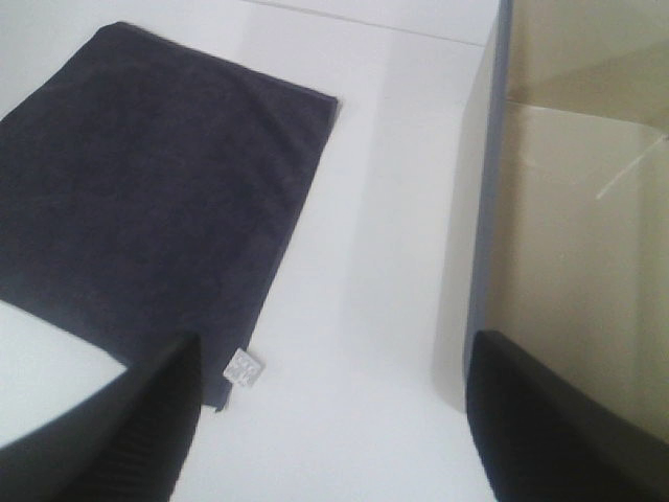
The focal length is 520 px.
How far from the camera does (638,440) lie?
0.076 metres

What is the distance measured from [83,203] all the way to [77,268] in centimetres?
6.5

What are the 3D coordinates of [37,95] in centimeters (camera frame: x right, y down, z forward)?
(-31.1, -14.3, 55.2)

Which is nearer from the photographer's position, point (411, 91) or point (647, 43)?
point (647, 43)

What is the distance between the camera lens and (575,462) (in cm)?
7.5

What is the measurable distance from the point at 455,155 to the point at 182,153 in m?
0.279

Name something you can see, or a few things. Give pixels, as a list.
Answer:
- beige basket (486, 209)

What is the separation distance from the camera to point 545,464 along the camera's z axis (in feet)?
0.280

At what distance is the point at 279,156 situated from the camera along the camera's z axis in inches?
21.07

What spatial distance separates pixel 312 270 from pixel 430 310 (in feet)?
0.387

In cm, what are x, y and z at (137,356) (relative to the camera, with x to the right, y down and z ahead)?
(-18.0, 11.2, 47.9)

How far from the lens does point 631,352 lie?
48.3 centimetres

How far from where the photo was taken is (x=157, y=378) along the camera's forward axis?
0.093m

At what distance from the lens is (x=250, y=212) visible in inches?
20.42

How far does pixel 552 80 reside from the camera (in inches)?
20.24

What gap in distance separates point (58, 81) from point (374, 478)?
504 mm

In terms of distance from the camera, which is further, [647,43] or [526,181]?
[526,181]

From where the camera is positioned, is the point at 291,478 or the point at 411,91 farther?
the point at 411,91
